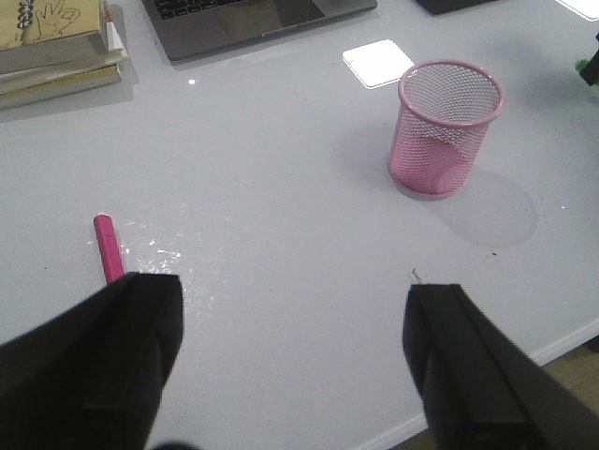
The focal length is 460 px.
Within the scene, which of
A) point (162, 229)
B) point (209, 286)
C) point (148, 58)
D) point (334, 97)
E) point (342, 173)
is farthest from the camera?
point (148, 58)

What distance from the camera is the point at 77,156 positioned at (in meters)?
0.492

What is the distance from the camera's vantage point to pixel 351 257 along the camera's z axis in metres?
0.411

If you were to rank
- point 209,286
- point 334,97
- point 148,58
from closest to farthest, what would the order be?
point 209,286
point 334,97
point 148,58

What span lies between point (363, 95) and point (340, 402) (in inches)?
13.71

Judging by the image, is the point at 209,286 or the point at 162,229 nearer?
the point at 209,286

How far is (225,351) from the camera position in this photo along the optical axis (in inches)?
14.25

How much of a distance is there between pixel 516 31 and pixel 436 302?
2.082 feet

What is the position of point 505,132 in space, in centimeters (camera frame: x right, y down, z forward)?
(22.5, -7.8, 50.5)

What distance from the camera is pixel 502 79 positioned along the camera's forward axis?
561 millimetres

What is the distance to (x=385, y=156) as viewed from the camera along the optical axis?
486mm

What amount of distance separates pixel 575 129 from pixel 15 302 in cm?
57.7

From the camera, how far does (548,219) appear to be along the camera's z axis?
434 millimetres

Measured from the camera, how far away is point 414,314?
0.104 metres

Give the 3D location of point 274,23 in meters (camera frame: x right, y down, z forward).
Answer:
(-0.035, -0.244, 0.625)

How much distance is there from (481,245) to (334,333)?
0.159m

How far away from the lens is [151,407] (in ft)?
0.292

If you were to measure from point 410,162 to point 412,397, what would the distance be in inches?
7.99

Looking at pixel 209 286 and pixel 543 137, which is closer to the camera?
pixel 209 286

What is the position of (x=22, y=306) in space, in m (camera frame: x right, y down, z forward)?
(-0.232, 0.085, 0.387)

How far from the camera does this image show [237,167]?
1.573 ft

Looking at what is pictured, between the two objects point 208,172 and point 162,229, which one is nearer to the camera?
point 162,229

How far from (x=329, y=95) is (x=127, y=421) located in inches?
19.86
